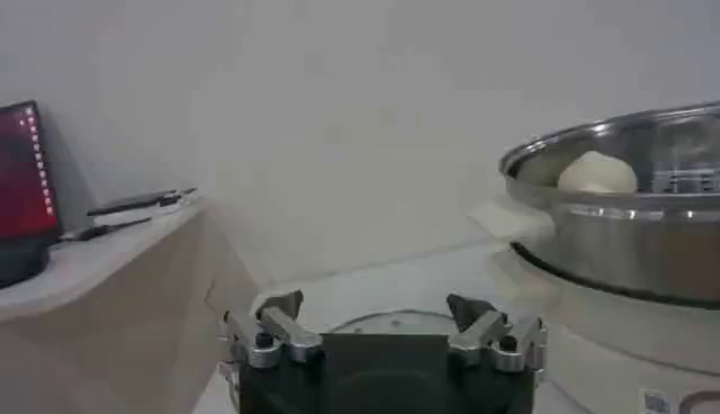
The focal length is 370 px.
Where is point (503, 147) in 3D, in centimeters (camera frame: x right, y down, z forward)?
(25.6, -10.4, 65.1)

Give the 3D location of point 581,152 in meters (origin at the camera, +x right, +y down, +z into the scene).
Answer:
(0.267, -0.066, 0.440)

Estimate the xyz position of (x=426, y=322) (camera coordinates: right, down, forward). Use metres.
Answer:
(0.098, 0.162, 0.523)

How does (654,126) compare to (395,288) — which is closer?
(654,126)

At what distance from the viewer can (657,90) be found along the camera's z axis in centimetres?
59.8

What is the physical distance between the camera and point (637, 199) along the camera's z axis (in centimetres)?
22.2

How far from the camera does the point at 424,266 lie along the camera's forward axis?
67.9 centimetres

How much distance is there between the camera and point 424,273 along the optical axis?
65.4 cm

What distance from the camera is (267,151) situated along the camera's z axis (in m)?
0.688

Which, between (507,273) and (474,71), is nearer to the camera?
(507,273)

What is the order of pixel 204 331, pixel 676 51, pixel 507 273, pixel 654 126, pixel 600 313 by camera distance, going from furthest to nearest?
pixel 204 331
pixel 676 51
pixel 654 126
pixel 507 273
pixel 600 313

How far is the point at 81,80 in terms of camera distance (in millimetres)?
672

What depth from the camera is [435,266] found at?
668 millimetres

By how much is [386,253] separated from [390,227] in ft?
0.180

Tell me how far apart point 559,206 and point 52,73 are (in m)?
0.847

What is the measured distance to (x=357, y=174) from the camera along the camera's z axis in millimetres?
689

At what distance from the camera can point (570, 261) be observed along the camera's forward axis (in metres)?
0.275

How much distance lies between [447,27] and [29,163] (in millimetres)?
777

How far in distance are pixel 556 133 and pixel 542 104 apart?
21.4 cm

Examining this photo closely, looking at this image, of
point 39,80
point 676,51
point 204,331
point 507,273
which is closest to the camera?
point 507,273

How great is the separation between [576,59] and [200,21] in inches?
24.60

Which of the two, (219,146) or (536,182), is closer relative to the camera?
(536,182)

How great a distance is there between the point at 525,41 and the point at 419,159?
0.253 m
